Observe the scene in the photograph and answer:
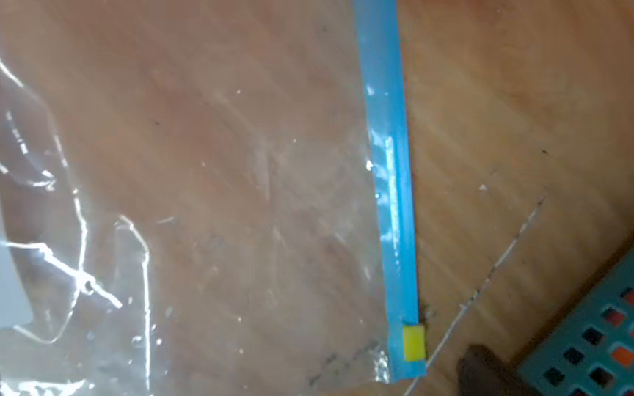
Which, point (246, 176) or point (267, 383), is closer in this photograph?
point (246, 176)

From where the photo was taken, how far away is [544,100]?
215mm

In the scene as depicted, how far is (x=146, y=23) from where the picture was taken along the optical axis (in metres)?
0.149

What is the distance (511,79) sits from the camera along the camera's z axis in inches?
8.13

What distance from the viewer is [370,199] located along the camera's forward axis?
0.660ft

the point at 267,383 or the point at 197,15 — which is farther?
the point at 267,383

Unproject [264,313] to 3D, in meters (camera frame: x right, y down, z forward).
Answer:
(-0.022, 0.040, 0.202)

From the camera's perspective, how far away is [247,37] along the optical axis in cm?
16.3

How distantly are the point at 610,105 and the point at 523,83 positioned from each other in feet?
0.143

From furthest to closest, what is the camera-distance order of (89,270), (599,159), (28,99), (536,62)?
1. (599,159)
2. (536,62)
3. (89,270)
4. (28,99)

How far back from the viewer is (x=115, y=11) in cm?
14.4

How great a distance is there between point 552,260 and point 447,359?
6.0cm

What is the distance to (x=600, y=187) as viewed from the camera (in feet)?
0.785

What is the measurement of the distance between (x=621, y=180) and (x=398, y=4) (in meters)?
0.128

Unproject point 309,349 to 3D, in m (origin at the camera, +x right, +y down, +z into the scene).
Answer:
(-0.006, 0.054, 0.214)

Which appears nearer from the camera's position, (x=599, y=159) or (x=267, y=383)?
(x=267, y=383)

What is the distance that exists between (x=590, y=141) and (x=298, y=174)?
0.127 m

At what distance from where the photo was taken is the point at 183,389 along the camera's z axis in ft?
0.656

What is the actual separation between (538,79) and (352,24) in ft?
0.271

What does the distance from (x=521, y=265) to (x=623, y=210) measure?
0.170 feet

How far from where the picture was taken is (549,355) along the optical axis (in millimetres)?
239

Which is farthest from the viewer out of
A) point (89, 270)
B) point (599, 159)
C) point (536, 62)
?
point (599, 159)

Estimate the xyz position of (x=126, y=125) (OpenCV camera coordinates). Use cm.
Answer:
(-6.5, -2.3, 15.8)
